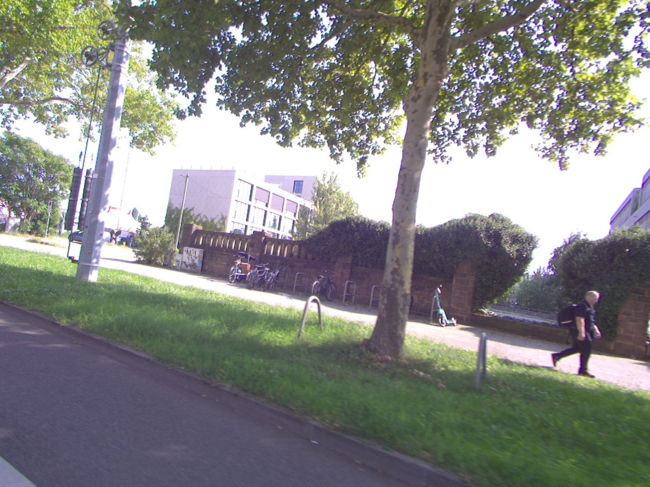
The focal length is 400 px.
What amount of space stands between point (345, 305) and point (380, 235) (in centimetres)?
325

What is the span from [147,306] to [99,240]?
15.1 feet

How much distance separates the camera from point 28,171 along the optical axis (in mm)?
40354

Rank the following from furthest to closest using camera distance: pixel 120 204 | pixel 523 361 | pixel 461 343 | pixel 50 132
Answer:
pixel 120 204
pixel 50 132
pixel 461 343
pixel 523 361

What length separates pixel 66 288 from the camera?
801 centimetres

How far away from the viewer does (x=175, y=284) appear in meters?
11.8

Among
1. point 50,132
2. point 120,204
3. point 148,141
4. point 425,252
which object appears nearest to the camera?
point 425,252

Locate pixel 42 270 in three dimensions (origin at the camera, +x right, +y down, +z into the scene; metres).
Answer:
(-7.53, 0.68, 10.27)

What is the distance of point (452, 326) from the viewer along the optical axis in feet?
41.6

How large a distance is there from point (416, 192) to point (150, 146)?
21.1m

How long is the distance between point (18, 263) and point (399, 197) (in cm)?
1057

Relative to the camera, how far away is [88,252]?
33.5 ft

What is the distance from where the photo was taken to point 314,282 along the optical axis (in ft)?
46.0

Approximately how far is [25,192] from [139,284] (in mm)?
37422

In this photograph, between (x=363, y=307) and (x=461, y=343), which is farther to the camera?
(x=363, y=307)

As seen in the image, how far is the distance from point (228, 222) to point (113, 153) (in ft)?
171

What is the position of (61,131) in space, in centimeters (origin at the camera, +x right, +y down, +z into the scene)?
(-1625, -667, 2401)

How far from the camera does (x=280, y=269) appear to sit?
1811 centimetres

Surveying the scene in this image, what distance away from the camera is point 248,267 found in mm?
17573

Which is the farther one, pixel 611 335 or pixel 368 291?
pixel 368 291

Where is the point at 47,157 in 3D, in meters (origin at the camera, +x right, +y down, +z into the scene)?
(-26.28, -7.84, 36.78)

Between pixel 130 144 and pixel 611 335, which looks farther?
pixel 130 144

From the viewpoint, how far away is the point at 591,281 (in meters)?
13.2
